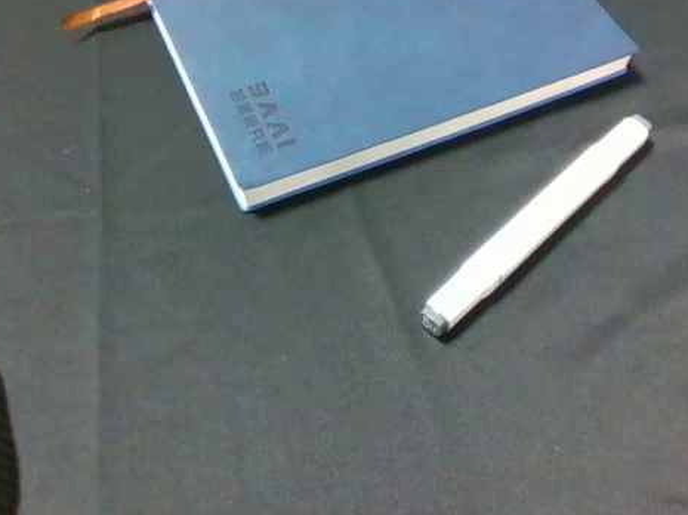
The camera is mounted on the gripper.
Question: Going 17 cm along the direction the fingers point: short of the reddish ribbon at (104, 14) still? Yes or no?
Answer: Yes.

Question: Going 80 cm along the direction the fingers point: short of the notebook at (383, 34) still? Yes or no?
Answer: No.

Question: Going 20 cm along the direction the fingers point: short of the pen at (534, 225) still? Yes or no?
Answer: Yes.

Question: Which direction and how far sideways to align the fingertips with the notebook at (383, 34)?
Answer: Looks like 17 mm to the right.

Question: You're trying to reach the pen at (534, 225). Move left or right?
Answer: Going by the photo, right.

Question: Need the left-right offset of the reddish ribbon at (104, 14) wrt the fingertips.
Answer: 123 mm to the left, approximately.

